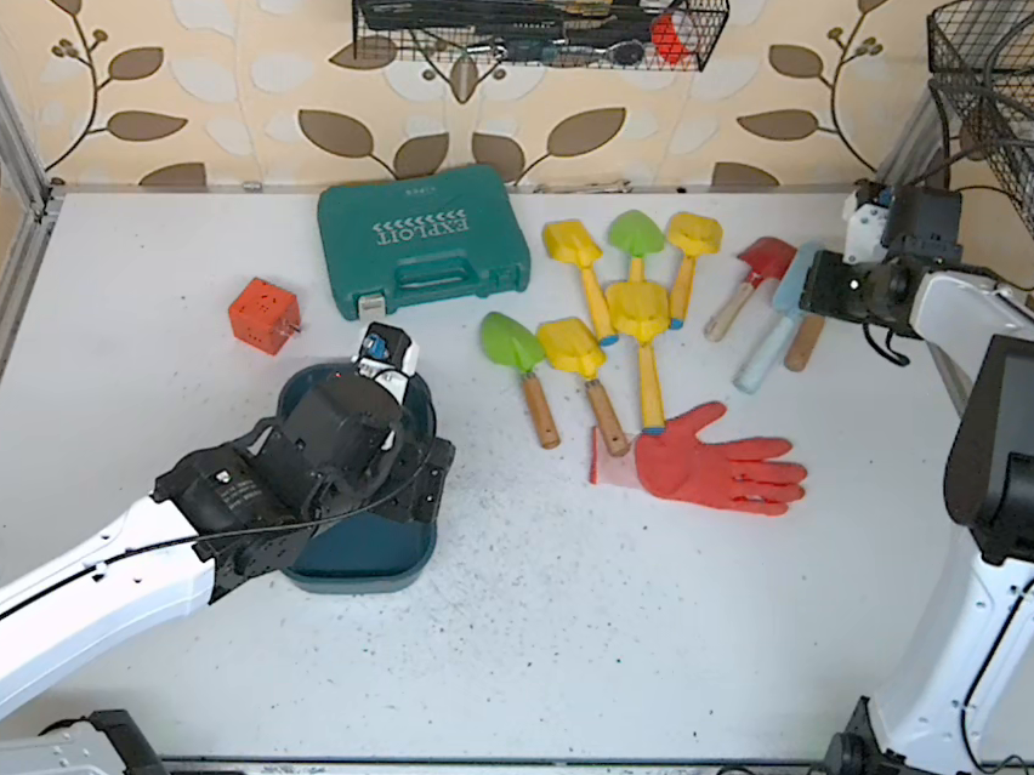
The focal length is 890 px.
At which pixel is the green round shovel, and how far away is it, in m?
(504, 338), 1.059 m
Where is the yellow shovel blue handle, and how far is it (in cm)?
(566, 241), 115.1 cm
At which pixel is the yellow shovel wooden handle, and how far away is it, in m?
(694, 237), 1.155 m
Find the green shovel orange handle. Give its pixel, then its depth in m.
(632, 233), 1.172 m
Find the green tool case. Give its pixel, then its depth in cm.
(435, 234), 111.4 cm
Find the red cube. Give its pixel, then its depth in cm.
(263, 314), 103.5 cm
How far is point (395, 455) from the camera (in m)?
0.691
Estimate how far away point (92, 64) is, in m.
1.114
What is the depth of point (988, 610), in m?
0.585
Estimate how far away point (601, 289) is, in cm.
110.2
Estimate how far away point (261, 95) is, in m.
1.143
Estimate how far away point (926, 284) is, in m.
0.742
